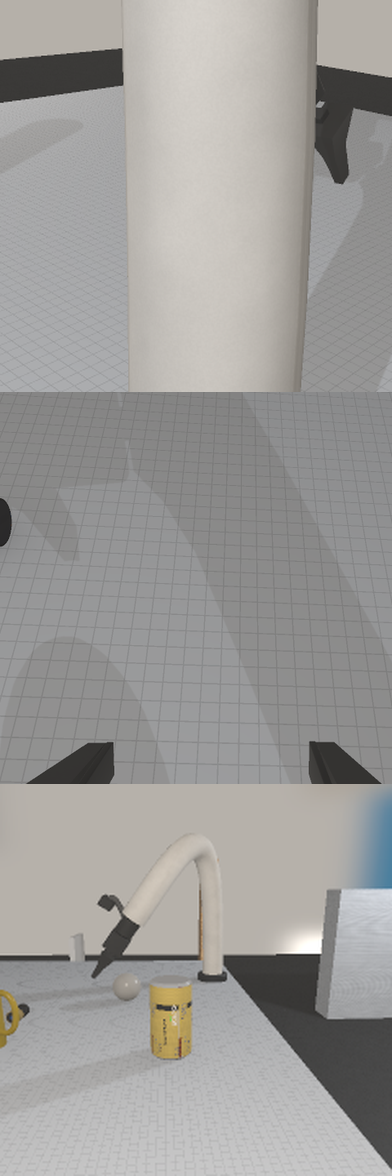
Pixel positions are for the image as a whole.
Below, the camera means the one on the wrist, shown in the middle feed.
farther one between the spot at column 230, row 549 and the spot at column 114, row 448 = the spot at column 114, row 448
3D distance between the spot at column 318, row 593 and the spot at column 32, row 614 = 15.0 cm
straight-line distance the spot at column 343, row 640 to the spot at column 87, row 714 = 13.0 cm
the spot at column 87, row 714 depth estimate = 21.8 cm
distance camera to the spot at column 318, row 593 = 24.9 cm
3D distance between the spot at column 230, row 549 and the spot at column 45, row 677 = 11.7 cm
